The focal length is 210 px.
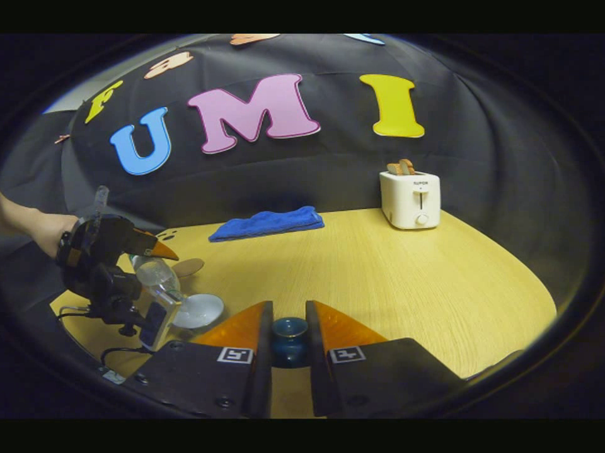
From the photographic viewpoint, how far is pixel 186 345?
6.3 centimetres

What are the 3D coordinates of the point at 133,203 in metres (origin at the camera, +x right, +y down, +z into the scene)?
(-0.811, -0.136, 0.716)

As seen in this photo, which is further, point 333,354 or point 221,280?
point 221,280

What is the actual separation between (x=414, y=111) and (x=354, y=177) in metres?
0.332

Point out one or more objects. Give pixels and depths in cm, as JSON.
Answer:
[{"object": "teacup lid", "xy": [289, 331], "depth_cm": 10.3}]

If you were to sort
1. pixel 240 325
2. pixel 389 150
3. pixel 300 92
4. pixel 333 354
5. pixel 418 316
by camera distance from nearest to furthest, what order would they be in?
pixel 333 354 < pixel 240 325 < pixel 418 316 < pixel 300 92 < pixel 389 150

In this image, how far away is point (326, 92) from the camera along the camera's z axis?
470 millimetres

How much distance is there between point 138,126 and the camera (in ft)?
1.699

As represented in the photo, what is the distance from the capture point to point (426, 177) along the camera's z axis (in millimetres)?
404

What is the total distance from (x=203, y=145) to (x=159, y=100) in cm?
33.4

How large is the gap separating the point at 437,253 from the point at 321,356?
0.395m

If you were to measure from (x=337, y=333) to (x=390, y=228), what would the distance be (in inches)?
18.88

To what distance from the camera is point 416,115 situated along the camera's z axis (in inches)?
18.25

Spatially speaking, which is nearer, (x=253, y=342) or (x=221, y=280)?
(x=253, y=342)

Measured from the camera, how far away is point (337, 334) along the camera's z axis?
92 millimetres

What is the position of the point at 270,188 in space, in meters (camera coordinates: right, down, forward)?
(-0.109, -0.147, 0.663)

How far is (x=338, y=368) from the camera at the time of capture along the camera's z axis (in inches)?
2.27

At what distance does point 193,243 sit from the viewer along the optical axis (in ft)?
2.067
